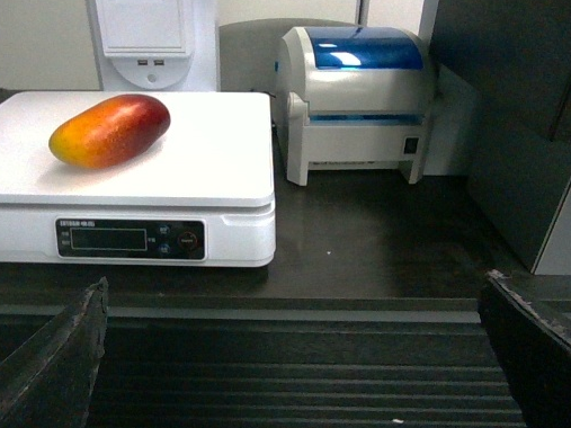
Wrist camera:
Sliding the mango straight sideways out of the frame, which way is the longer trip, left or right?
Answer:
right
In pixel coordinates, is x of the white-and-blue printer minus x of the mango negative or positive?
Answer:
positive
